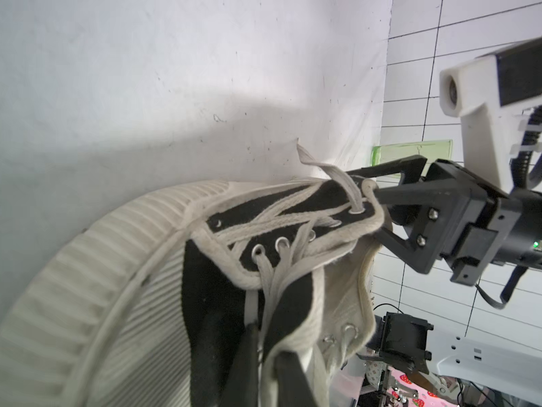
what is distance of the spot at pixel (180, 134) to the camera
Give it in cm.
I'd estimate 10 cm.
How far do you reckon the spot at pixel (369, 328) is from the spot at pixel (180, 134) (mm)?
Around 145 mm.
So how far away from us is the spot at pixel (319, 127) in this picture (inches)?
The spot at pixel (319, 127) sits about 10 in away.
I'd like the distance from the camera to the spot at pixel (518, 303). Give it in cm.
Estimated at 58 cm.
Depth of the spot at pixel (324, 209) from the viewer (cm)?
About 12 cm.
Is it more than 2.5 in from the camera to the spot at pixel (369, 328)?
yes
